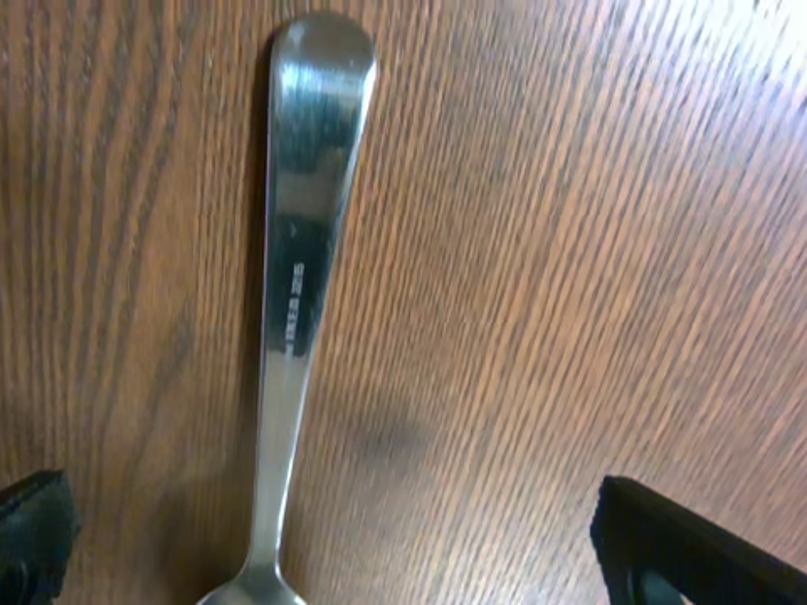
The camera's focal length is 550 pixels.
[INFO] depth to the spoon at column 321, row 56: 10.0 centimetres
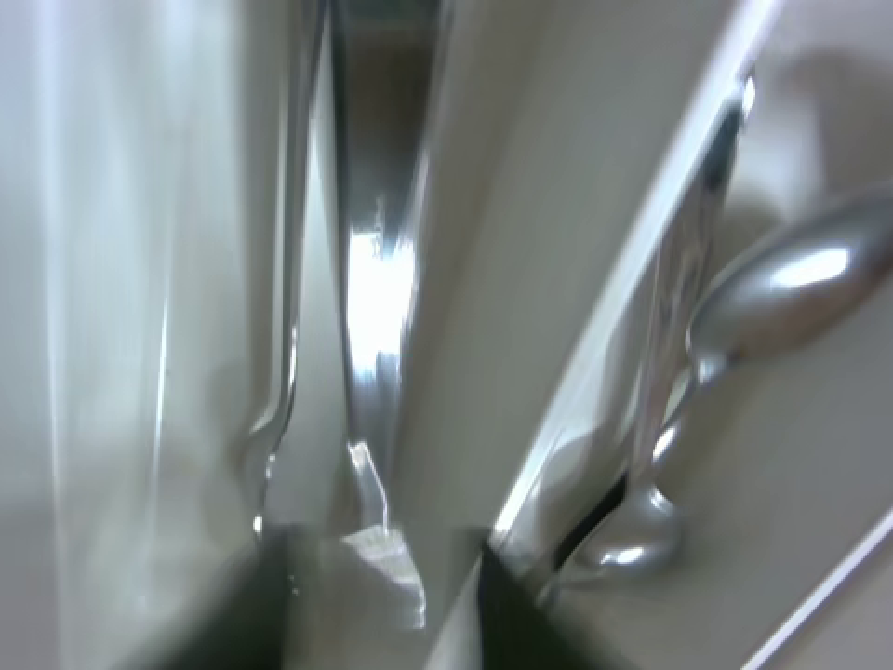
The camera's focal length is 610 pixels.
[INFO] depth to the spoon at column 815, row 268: 15.8 centimetres
